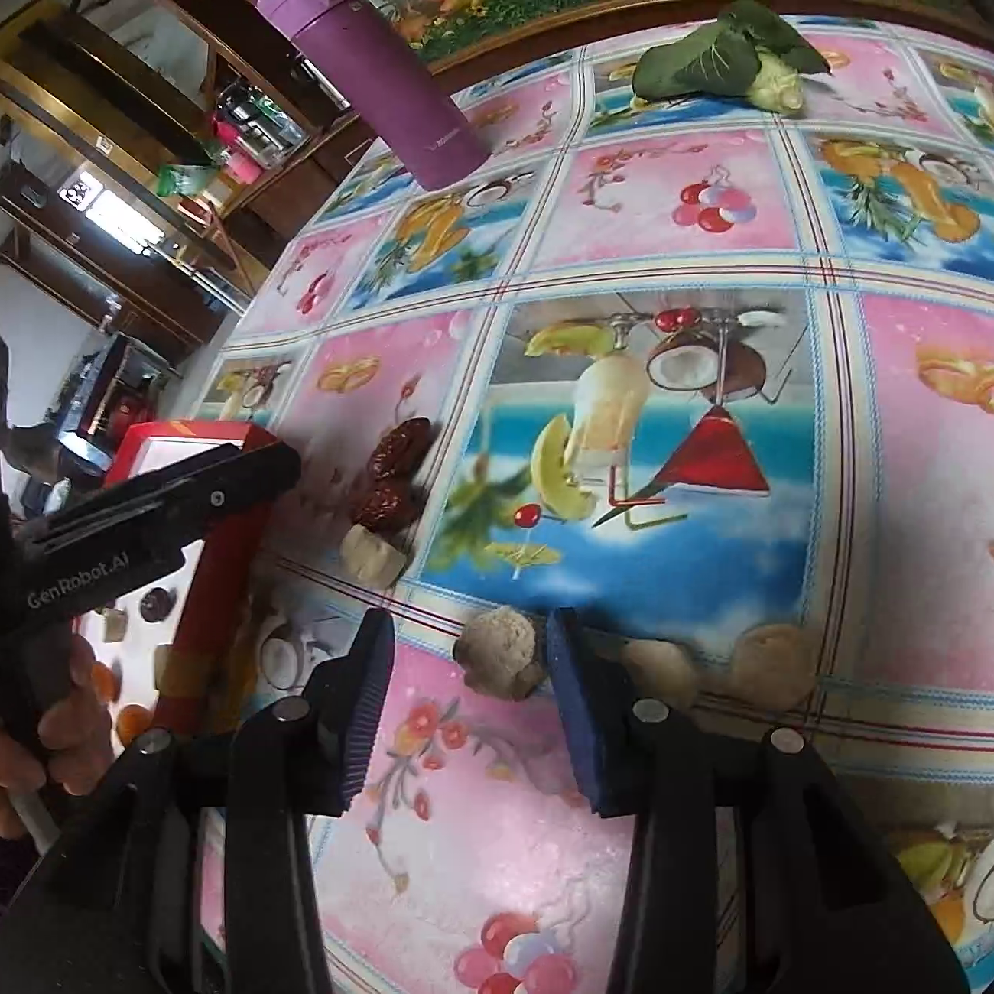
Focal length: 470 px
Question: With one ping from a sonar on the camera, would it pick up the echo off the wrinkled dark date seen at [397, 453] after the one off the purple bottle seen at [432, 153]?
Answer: no

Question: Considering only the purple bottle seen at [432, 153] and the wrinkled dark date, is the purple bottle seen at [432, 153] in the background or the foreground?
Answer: the background

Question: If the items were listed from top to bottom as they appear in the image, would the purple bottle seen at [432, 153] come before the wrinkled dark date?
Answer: yes

